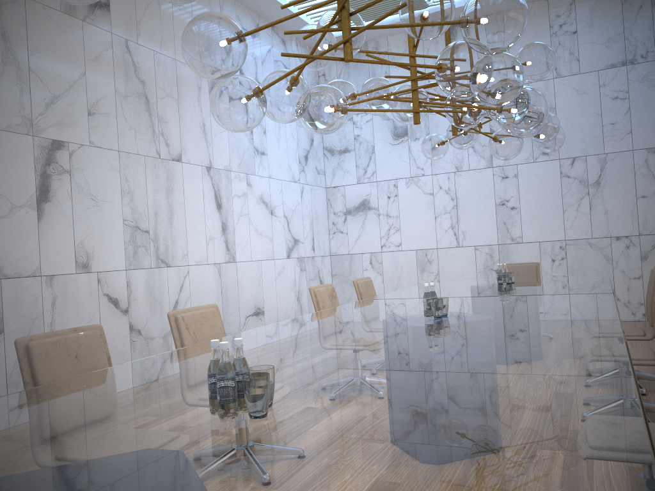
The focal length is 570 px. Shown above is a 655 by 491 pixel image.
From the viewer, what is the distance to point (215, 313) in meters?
3.75

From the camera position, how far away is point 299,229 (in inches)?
371

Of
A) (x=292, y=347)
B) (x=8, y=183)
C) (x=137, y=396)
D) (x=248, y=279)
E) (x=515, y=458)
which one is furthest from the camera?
(x=248, y=279)

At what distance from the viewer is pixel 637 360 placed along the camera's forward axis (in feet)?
12.3

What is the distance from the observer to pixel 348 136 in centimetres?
1024

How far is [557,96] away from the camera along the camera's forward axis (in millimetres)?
8729

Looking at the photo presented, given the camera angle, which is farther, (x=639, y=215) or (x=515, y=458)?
(x=639, y=215)

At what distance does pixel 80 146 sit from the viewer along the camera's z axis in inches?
217

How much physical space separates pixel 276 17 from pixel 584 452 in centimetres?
871

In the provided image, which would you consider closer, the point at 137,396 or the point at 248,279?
the point at 137,396

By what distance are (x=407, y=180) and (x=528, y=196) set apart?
202 centimetres

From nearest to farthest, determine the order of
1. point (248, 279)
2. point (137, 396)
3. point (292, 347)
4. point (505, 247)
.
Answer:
1. point (137, 396)
2. point (292, 347)
3. point (248, 279)
4. point (505, 247)

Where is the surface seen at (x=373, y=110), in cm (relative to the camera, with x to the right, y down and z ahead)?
(28, -80, 339)

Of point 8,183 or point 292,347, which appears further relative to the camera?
point 8,183

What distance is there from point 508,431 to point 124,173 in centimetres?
547

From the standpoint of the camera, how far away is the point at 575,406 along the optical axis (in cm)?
148

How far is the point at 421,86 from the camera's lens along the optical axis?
3482mm

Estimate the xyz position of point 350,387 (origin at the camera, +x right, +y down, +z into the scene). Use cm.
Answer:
(8, 46, 185)

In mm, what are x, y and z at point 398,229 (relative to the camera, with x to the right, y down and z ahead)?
(1229, -284, 9865)

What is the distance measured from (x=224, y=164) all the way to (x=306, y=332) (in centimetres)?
481

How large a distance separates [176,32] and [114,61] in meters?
1.21

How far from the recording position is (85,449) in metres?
1.39

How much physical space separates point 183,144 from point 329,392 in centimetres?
564
